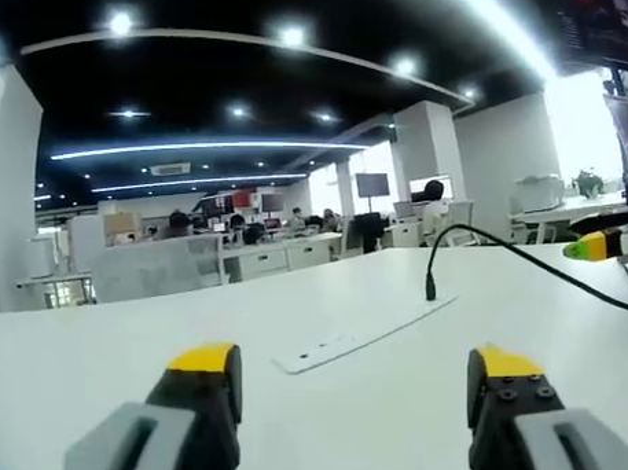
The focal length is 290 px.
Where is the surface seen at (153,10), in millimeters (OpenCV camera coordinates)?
(-1533, -1920, 1709)

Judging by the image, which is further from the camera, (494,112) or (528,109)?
(494,112)

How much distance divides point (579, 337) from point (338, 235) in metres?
2.568

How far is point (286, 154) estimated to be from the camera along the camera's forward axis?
5991mm

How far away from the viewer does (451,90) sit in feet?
12.585

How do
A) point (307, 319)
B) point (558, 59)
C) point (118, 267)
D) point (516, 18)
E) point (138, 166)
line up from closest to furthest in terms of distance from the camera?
point (307, 319) → point (118, 267) → point (516, 18) → point (558, 59) → point (138, 166)

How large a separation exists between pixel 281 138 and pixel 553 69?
16.368 feet

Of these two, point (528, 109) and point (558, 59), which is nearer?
point (558, 59)

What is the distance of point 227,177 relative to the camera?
5.746m

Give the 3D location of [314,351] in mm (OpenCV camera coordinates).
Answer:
(-3, 141, 334)

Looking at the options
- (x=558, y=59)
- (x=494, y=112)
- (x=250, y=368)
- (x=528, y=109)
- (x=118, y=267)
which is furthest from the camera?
(x=494, y=112)

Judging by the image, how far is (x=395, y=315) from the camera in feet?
1.332

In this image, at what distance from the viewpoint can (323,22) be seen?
237.7 cm

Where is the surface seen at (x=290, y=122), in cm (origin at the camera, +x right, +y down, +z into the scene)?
(-44.5, -196.7, 488.3)

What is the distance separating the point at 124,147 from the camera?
156.40 inches

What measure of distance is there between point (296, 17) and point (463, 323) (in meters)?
2.966

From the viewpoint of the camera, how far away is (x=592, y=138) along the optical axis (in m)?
2.655

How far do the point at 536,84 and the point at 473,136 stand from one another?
1735mm

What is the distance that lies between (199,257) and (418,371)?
200.6 cm

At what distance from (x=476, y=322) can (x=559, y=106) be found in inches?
199.22

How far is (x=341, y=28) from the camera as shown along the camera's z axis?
97.40 inches

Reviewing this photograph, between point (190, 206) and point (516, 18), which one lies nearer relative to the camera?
point (516, 18)

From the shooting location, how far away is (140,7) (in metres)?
1.613
